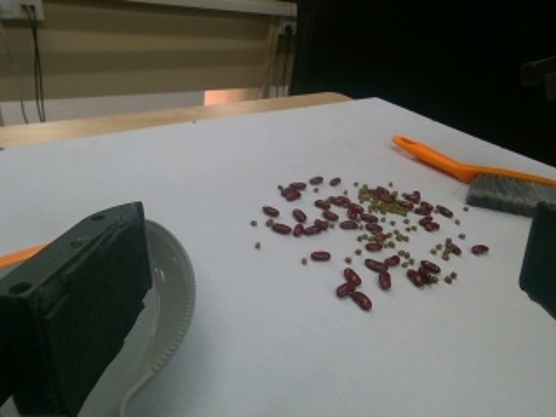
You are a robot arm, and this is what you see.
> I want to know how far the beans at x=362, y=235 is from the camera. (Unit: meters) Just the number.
0.311
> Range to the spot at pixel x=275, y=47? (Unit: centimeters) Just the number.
178.4
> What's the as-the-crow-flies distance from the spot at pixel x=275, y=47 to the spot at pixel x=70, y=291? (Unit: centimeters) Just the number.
188.7
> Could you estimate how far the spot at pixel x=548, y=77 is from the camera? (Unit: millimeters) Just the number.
343
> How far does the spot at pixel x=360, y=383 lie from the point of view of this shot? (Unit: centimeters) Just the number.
19.6
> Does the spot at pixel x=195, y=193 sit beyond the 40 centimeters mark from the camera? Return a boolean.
False
